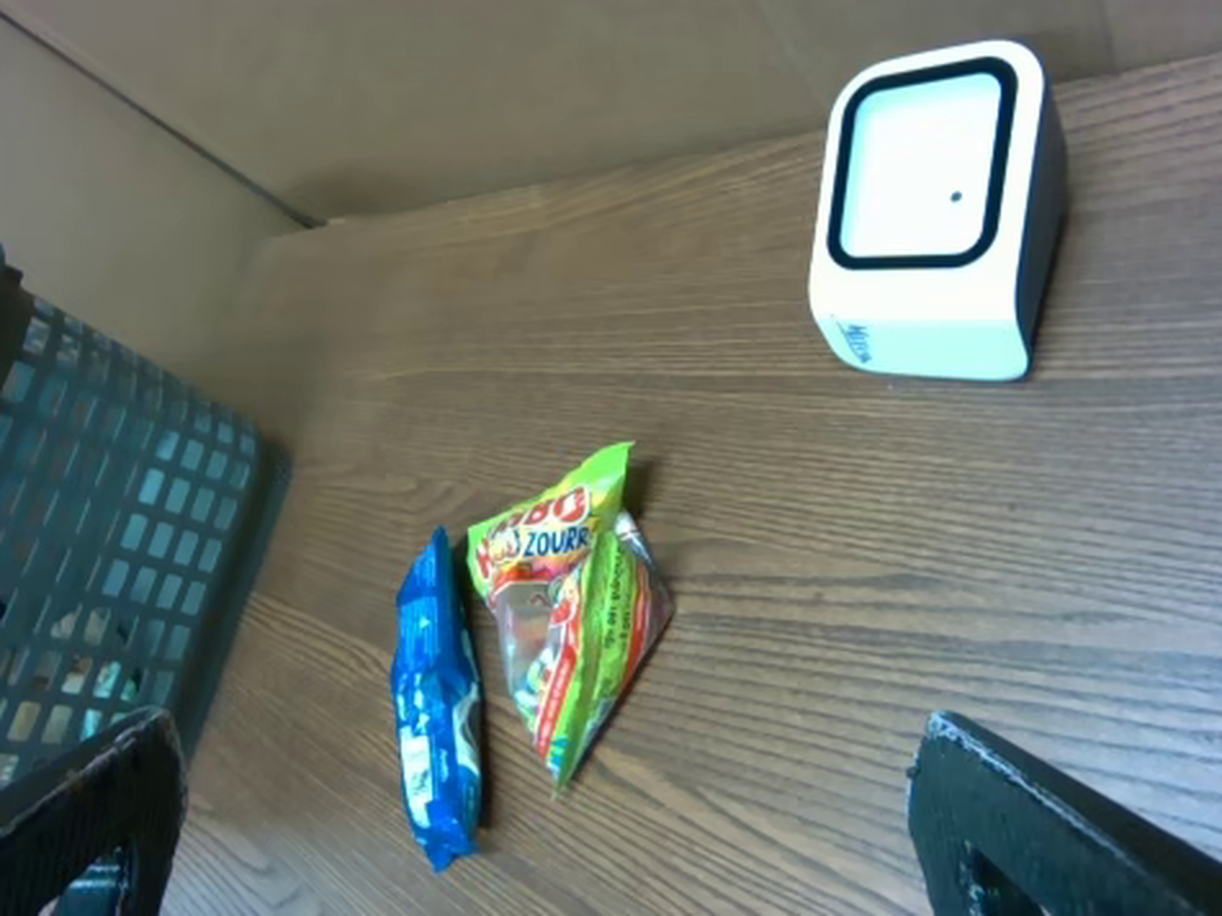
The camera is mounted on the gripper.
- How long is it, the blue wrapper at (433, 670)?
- It comes to about 170 mm.
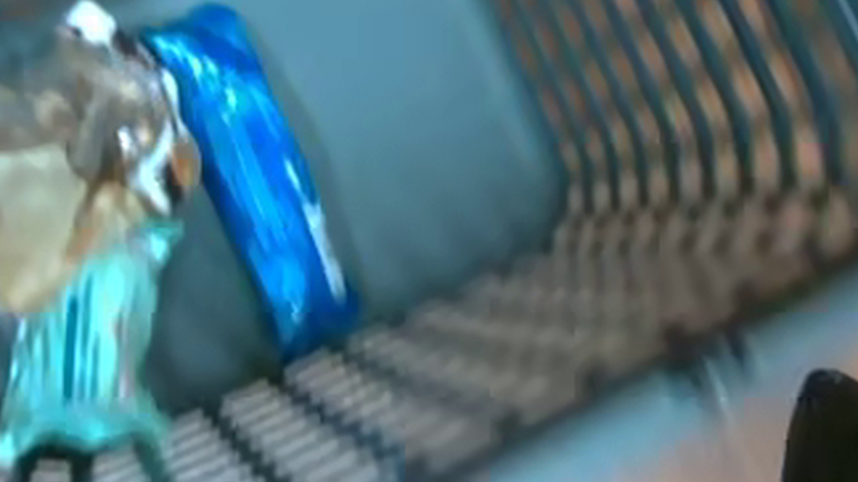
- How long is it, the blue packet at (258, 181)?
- It comes to about 193 mm.
